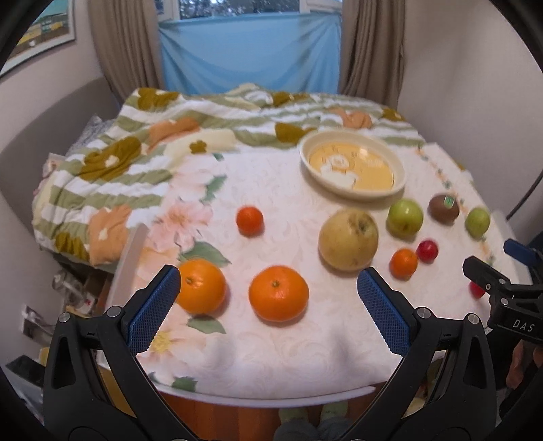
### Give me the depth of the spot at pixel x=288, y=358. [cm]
~16.6 centimetres

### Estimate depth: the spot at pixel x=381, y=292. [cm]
~8.3 centimetres

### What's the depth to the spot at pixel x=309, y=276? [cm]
~23.0 centimetres

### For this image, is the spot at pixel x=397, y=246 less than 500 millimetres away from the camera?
Yep

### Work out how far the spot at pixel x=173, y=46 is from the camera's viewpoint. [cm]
~106.6 centimetres

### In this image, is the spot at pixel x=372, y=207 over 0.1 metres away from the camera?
Yep

